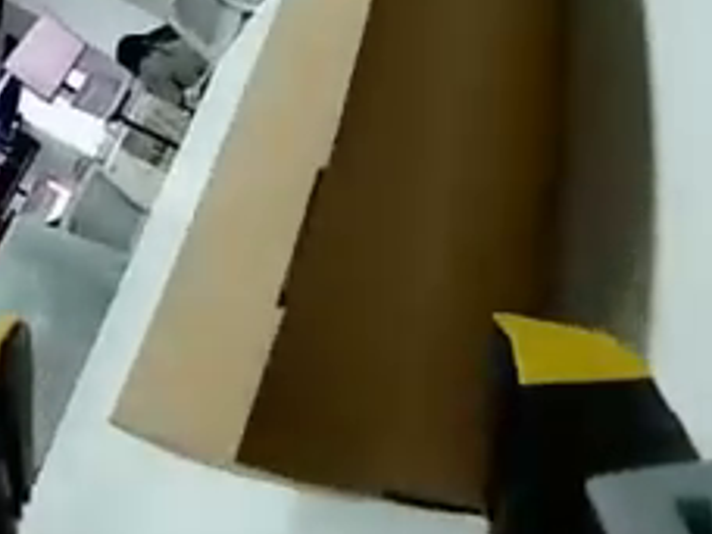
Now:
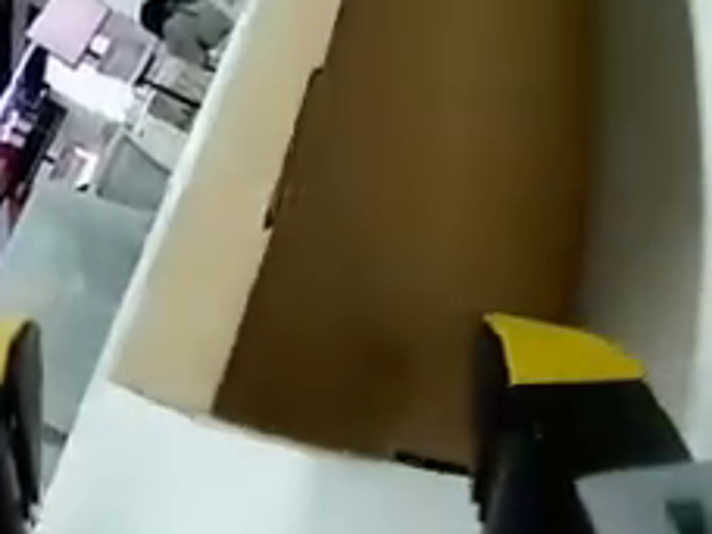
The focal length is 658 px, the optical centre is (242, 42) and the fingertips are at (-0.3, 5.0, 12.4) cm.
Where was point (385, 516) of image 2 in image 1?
out of view
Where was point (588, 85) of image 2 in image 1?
[557, 156]
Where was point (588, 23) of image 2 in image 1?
[559, 98]
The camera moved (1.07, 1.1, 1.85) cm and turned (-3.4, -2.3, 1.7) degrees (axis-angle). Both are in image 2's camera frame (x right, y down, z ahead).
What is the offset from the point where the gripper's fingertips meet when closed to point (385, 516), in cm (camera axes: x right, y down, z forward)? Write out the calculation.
In image 1: out of view, so can't triangulate
Depth by eye ≈ 18.2 cm
Right of the camera ≈ 5.0 cm
Down from the camera ≈ 16.6 cm
Offset = (right, down, depth) − fingertips = (5.0, 16.6, 18.2) − (-0.3, 5.0, 12.4) = (5.3, 11.6, 5.8) cm
Between the fingers? no
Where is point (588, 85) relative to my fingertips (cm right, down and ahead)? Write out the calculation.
In image 1: (557, 156)
Lens distortion: too large to triangulate
Depth by eye ≈ 19.2 cm
Right of the camera ≈ 11.2 cm
Down from the camera ≈ 1.4 cm
Offset = (right, down, depth) − fingertips = (11.2, 1.4, 19.2) − (-0.3, 5.0, 12.4) = (11.5, -3.6, 6.8) cm
Between the fingers? no
